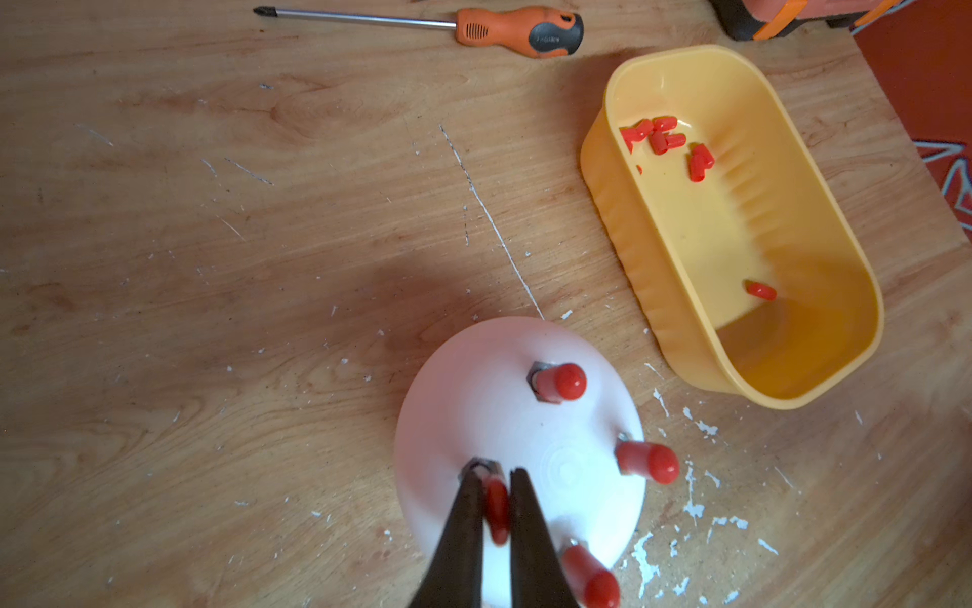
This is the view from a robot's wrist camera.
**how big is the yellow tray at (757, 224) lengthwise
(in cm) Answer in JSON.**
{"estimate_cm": 24.5}

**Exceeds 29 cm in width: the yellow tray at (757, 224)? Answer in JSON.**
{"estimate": false}

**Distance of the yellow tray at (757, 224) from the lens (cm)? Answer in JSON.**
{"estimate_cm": 30.8}

